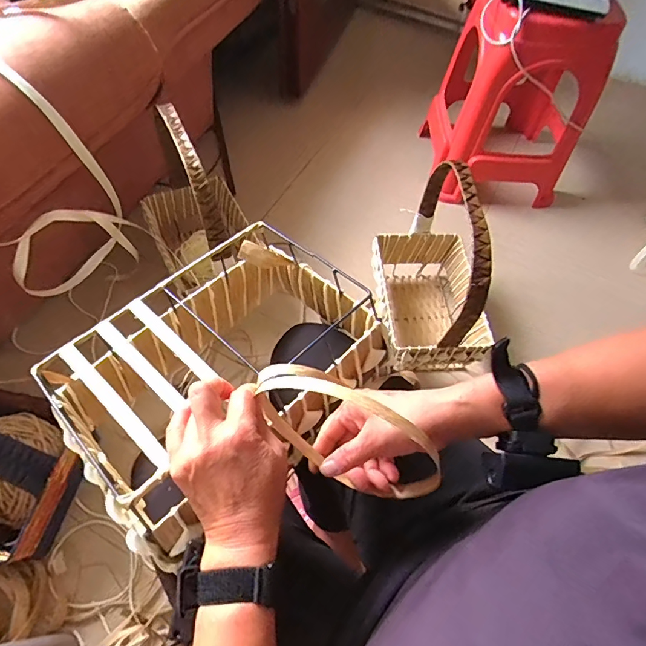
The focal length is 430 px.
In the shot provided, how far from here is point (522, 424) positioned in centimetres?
35.7

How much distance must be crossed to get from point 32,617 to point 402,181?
5.362 feet

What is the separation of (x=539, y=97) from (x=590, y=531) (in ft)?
4.99

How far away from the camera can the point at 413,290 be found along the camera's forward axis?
122.5 centimetres

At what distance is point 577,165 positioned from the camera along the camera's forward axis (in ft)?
4.79

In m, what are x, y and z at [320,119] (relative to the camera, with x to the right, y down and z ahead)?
(-0.009, -0.825, 1.742)

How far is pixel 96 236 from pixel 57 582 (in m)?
0.68

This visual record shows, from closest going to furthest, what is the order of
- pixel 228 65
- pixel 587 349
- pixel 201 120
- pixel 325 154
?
pixel 587 349, pixel 201 120, pixel 228 65, pixel 325 154

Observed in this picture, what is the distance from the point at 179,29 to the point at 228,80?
574mm

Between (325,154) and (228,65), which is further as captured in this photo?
(325,154)

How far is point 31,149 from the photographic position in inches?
29.92

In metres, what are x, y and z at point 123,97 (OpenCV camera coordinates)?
(-0.436, -0.493, 0.942)

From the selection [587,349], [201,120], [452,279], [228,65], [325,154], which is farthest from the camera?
[325,154]

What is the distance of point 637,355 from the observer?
350 millimetres

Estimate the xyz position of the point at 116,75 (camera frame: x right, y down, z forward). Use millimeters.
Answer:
(-430, -515, 894)

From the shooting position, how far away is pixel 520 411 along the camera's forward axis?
354 millimetres

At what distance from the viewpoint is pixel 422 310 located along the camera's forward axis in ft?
3.93

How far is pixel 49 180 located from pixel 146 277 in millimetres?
399

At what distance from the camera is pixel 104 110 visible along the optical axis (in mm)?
902

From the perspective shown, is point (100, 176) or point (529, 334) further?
point (529, 334)

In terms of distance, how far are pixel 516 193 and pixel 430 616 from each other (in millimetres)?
1488

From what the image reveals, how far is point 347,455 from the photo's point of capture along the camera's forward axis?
1.239 feet
